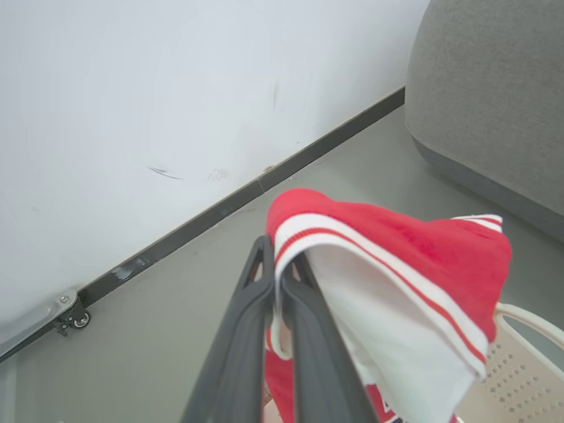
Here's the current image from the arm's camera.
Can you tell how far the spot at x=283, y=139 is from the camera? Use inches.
about 25.9 in
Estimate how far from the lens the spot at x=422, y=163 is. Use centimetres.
about 61.5 cm
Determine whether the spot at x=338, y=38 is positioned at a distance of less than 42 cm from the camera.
no
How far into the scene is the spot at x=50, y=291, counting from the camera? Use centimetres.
about 59.0 cm
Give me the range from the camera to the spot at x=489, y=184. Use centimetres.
about 40.6 cm
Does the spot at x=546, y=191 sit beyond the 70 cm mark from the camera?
no
